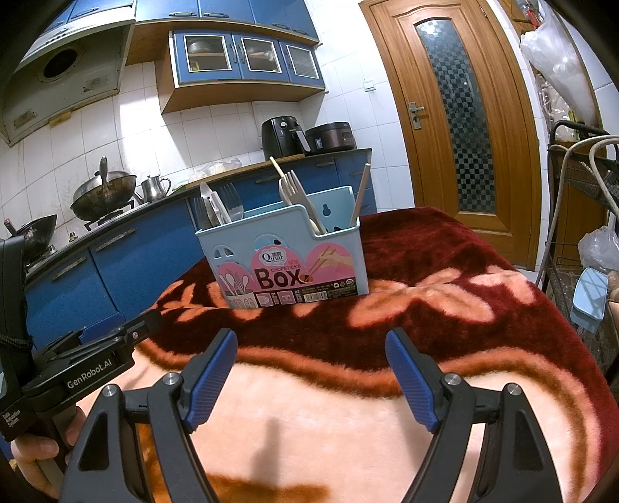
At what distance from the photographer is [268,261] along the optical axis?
25.4cm

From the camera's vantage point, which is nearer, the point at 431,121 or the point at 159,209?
the point at 159,209

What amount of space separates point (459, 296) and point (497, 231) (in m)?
1.367

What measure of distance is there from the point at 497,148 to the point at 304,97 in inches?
54.84

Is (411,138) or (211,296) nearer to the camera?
(211,296)

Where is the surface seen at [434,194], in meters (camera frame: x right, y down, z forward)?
(0.788, -0.471, 1.306)

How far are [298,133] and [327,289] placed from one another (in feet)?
3.906

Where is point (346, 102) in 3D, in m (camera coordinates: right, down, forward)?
(0.254, -1.165, 1.353)

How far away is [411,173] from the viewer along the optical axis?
1335 mm

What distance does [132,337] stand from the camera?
0.435 ft

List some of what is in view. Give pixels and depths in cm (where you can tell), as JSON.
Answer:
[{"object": "light blue utensil box", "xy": [286, 257], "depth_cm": 24.9}, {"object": "pale fork", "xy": [294, 186], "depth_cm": 24.0}, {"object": "chopstick", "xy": [361, 194]}, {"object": "wire rack", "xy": [584, 173]}]

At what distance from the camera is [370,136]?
1.391 m

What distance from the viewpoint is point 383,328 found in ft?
0.643

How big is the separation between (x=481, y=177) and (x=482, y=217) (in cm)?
24.7

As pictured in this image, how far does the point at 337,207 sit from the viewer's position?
279mm

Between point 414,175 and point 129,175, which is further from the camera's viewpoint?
point 414,175

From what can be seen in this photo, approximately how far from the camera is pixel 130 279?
598mm

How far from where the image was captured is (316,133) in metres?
1.348
